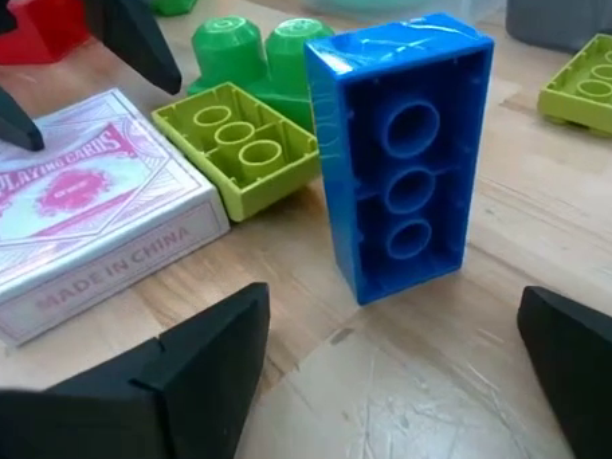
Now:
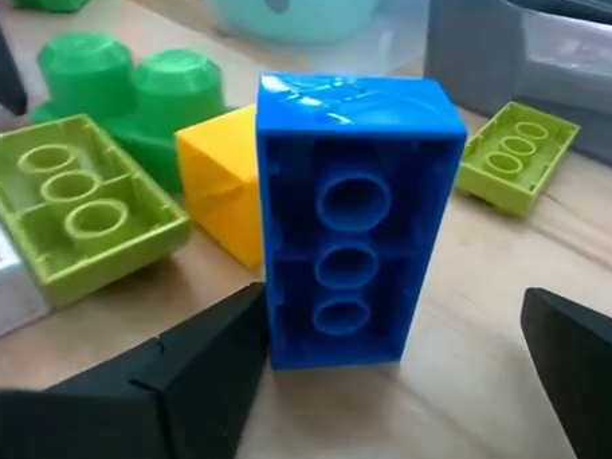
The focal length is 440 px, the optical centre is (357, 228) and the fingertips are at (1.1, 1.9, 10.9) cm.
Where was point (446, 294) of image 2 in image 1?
[546, 201]
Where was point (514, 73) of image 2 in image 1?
[599, 7]
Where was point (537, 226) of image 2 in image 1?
out of view
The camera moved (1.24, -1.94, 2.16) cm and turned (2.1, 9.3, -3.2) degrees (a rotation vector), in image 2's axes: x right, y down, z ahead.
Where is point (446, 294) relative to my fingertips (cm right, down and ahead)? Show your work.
Same point in image 1: (546, 201)
Lens distortion: small
Without the rotation = (546, 201) rotated by (-2.1, -9.3, 3.2) degrees = (467, 226)
Shift in y = 226 - 294 = -68 px
Pixels from centre = 226 - 228 = -2 px
Depth = (focal length * move down - pixels from centre * move ahead) / shift = (440 * (-1.94) - (-2) * 2.16) / (-68) = (-853.6 - (-4.32)) / (-68) = -849.28 / (-68) = 12.5 cm
Right of the camera = (x - centre x) * depth / focal length = (446 - 357) * 12.5 / 440 = 2.5 cm
Down from the camera = (y - centre y) * depth / focal length = (294 - 228) * 12.5 / 440 = 1.9 cm
From the fingertips = (right, down, depth) - fingertips = (2.5, 1.9, 12.5) - (1.1, 1.9, 10.9) = (1.4, 0.0, 1.6) cm
Would the fingertips close on that exact spot? maybe
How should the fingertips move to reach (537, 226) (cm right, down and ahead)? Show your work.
Same point in image 1: out of view, so can't triangulate
Depth: about 15.5 cm
Right of the camera = (x - centre x) * depth / focal length = (537 - 357) * 15.5 / 440 = 6.3 cm
Down from the camera = (y - centre y) * depth / focal length = (226 - 228) * 15.5 / 440 = -0.1 cm
From the fingertips = (right, down, depth) - fingertips = (6.3, -0.1, 15.5) - (1.1, 1.9, 10.9) = (5.2, -2.0, 4.6) cm
Would the fingertips close on that exact spot? no
